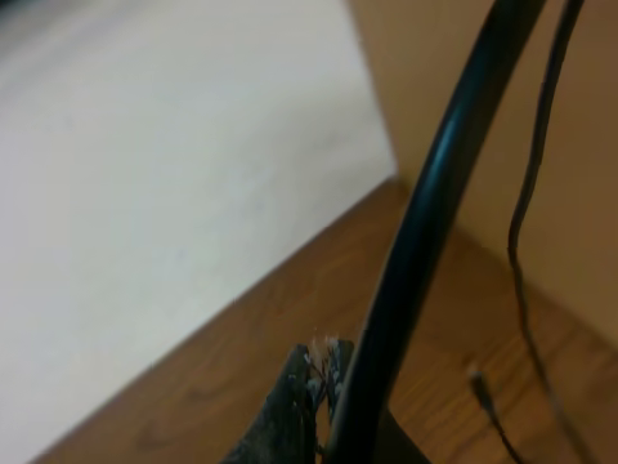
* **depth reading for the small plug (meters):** 0.423
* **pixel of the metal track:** no metal track visible
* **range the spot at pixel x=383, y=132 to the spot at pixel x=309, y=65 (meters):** 0.153
